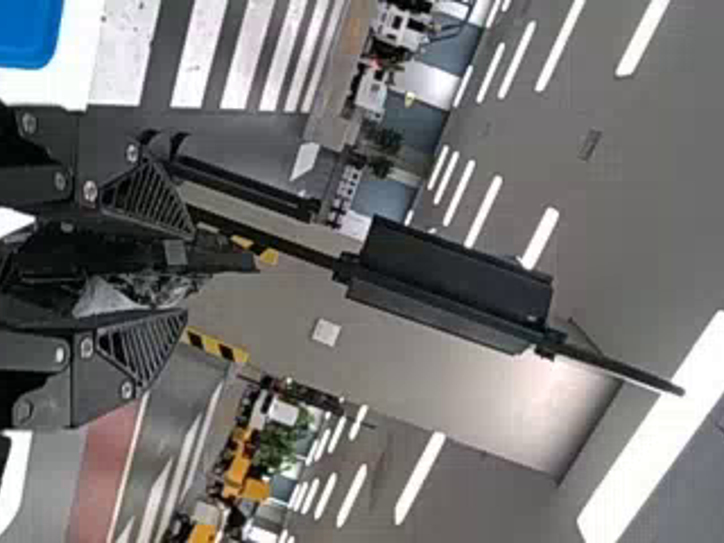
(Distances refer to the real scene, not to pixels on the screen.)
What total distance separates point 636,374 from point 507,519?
1906 millimetres

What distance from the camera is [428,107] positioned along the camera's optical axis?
1273.7 cm

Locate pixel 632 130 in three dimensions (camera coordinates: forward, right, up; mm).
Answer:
(3535, 1921, 1009)

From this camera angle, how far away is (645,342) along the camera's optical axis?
2.526 meters

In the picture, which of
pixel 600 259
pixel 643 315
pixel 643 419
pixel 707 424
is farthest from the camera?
pixel 600 259

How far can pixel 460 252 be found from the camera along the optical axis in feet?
5.868

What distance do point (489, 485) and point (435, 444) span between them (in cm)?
131.4

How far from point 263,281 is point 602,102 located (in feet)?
11.190

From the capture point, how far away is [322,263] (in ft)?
5.616

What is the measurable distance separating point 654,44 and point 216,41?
3182 mm

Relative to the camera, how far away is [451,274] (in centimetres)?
176.6

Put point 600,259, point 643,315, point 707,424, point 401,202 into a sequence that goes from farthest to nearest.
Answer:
point 401,202 > point 600,259 > point 643,315 > point 707,424

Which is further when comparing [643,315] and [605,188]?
[605,188]

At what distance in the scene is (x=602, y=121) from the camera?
13.368 feet

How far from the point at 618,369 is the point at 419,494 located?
143.56 inches

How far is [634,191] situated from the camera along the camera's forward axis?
125.75 inches

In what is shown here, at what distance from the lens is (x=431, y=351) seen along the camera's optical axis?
2.601 metres

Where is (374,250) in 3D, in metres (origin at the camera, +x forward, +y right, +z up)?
(1.753, 0.043, 0.077)

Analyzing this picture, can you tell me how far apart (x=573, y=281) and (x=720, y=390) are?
1.626 metres

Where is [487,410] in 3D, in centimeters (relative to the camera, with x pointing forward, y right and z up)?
(267.8, 67.7, -75.4)

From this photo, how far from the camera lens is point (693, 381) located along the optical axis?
2103 millimetres

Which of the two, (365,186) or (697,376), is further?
(365,186)

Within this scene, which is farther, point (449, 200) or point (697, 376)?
point (449, 200)
